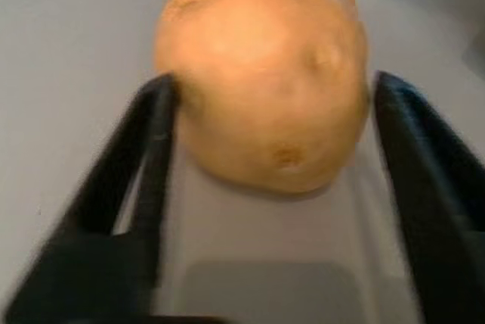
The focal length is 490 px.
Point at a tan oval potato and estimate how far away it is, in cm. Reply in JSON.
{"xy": [259, 44], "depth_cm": 12.4}
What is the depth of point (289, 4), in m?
0.128
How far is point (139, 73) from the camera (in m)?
0.175
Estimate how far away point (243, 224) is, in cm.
13.6
